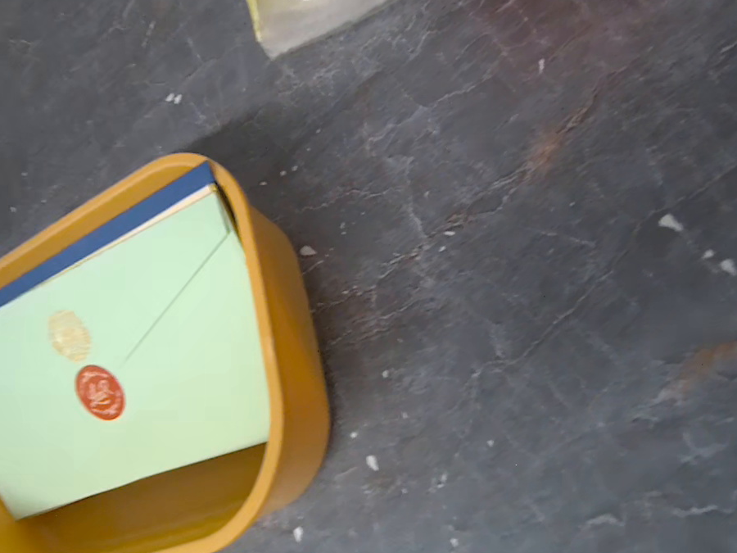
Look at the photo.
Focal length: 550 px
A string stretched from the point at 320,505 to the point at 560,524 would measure 10.7 cm.
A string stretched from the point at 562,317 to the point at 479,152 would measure 7.9 cm.
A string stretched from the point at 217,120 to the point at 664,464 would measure 28.4 cm.
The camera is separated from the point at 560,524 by 21.3 cm.
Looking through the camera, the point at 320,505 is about 25.6 cm away.
